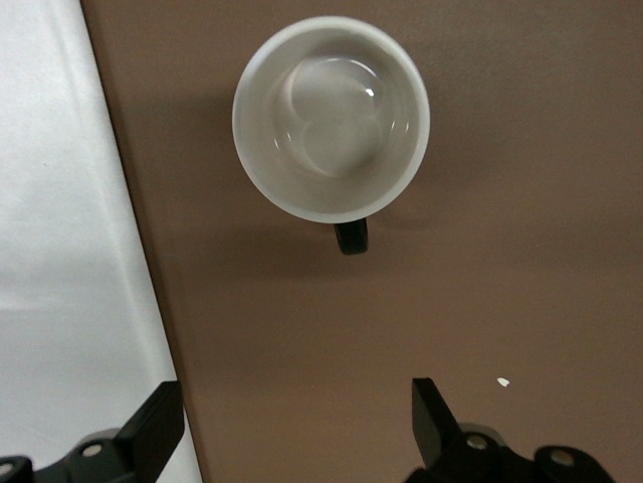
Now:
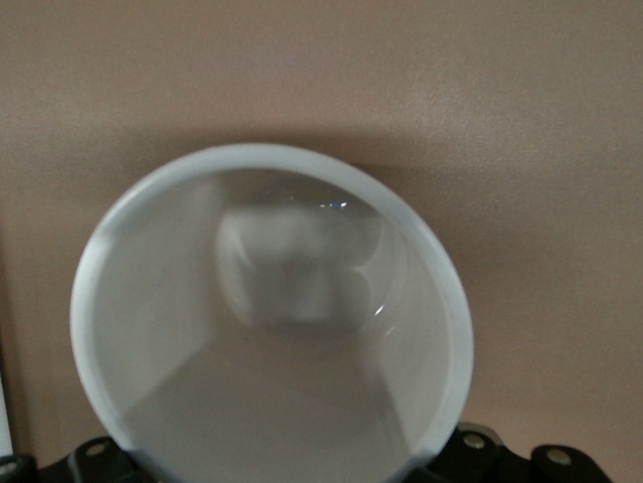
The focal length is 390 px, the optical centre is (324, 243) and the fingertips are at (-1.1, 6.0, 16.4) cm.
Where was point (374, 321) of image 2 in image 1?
[383, 148]
